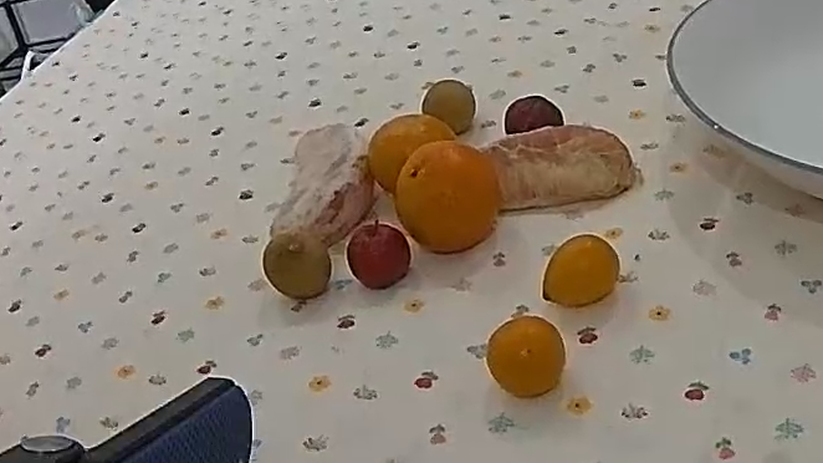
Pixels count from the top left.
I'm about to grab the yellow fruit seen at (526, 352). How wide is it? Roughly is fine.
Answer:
~1 inch.
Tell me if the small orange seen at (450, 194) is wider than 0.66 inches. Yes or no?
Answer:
Yes.
